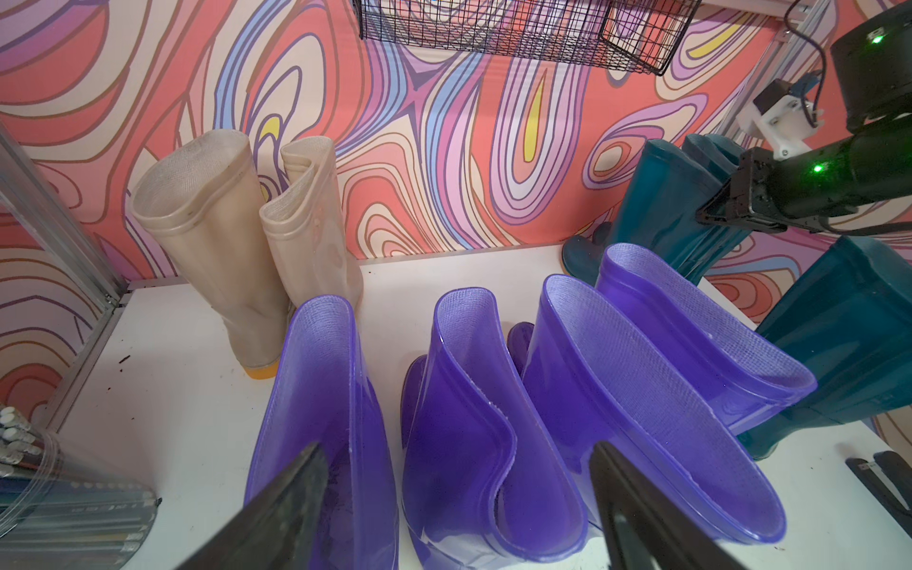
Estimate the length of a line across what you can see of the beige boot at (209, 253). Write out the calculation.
Actual size ≈ 23.9 cm
Opposite edges: (182, 146), (236, 358)
Apparent size = √((236 − 182)² + (358 − 146)²) = 219 px
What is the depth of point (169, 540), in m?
0.320
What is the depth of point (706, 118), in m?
0.682
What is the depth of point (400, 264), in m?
0.641
